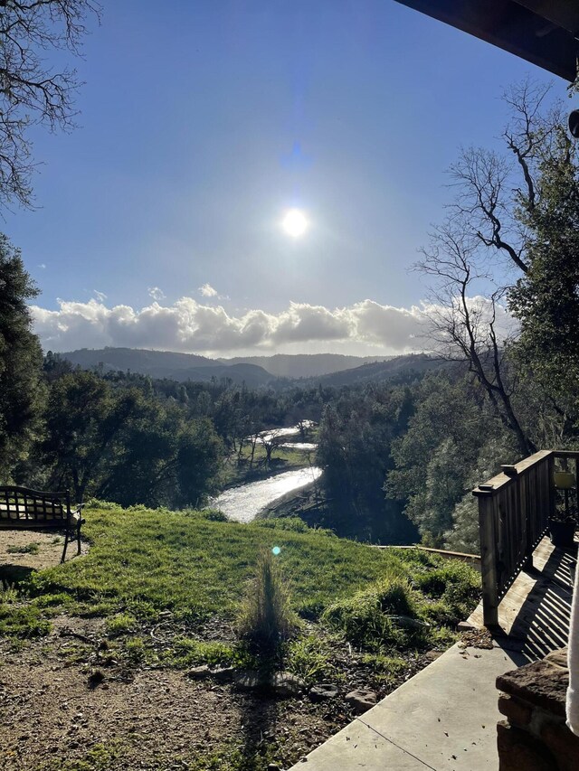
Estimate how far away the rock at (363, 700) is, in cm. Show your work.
Opposite edges: (344, 700), (378, 700)
Physical size ≈ 21.5 cm
Size in the image = 378 - 344 = 34 px
Focal length ≈ 460 px
Distance from the camera = focal length * physical size / size in the image = 460 * 21.5 / 34 = 290.9 cm
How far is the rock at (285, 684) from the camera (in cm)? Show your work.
Opposite edges: (270, 685), (305, 685)
Physical size ≈ 23.7 cm
Size in the image = 305 - 270 = 35 px
Distance from the camera = focal length * physical size / size in the image = 460 * 23.7 / 35 = 311.5 cm
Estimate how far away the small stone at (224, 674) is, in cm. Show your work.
Opposite edges: (211, 674), (235, 673)
Physical size ≈ 17.4 cm
Size in the image = sqrt((235 - 211)^2 + (674 - 673)^2) = 24 px
Distance from the camera = focal length * physical size / size in the image = 460 * 17.4 / 24 = 333.5 cm
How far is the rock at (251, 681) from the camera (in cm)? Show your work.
Opposite edges: (233, 683), (268, 678)
Physical size ≈ 24.4 cm
Size in the image = sqrt((268 - 233)^2 + (683 - 678)^2) = 35 px
Distance from the camera = focal length * physical size / size in the image = 460 * 24.4 / 35 = 320.7 cm
